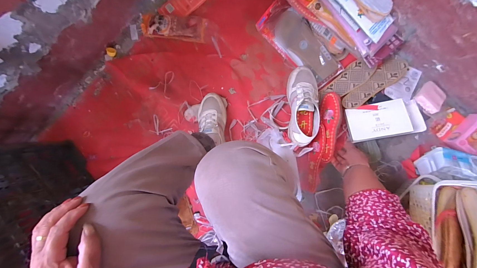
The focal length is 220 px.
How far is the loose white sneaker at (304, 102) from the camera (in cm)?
68.3
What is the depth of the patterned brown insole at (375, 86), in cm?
71.2
